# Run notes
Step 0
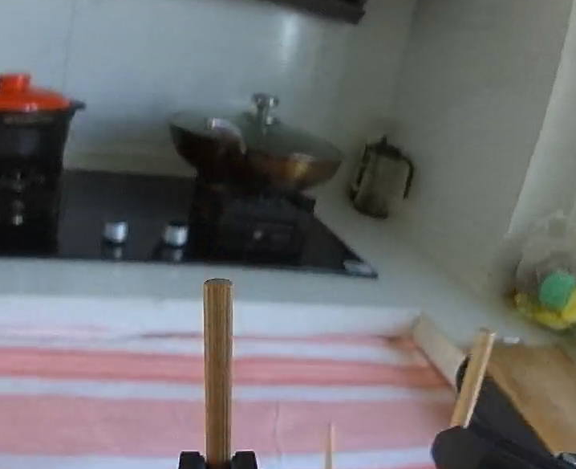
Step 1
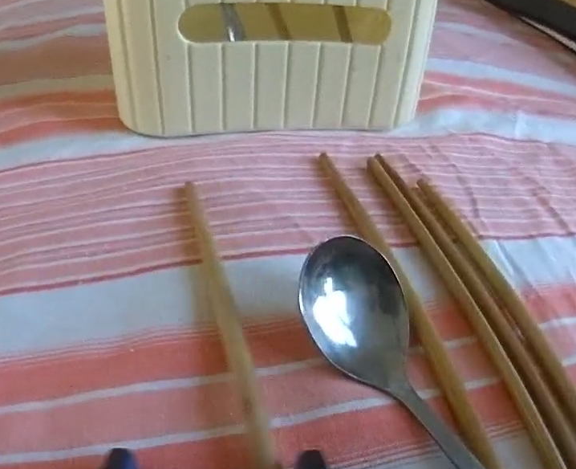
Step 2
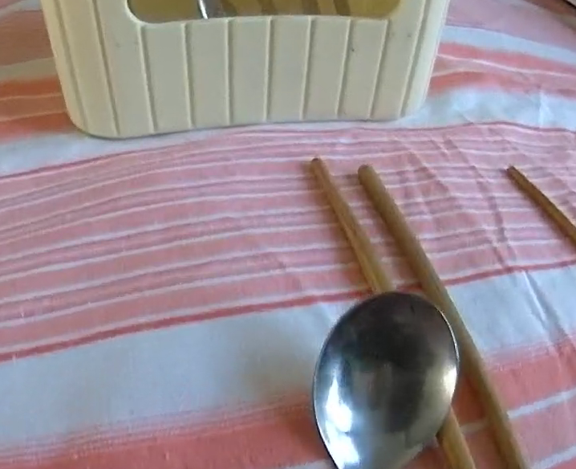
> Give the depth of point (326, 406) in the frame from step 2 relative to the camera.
0.108 m
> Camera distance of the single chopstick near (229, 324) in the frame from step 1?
0.151 m
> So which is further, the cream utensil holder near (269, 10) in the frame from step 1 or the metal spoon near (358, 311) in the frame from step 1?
the cream utensil holder
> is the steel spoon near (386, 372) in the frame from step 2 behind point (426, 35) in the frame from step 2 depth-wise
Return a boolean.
false
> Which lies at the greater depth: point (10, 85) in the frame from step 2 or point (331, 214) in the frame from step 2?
point (10, 85) in the frame from step 2
